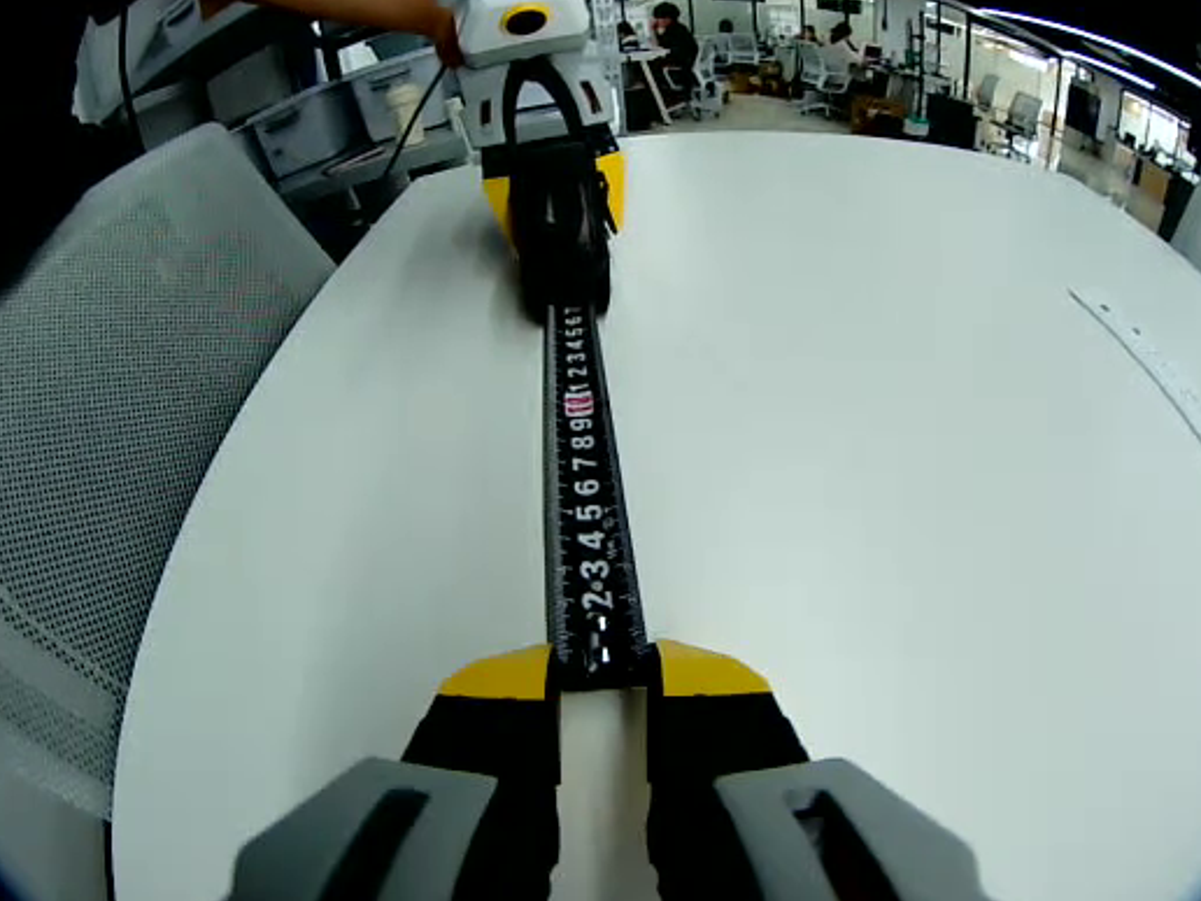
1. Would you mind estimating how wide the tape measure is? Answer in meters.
~0.025 m.
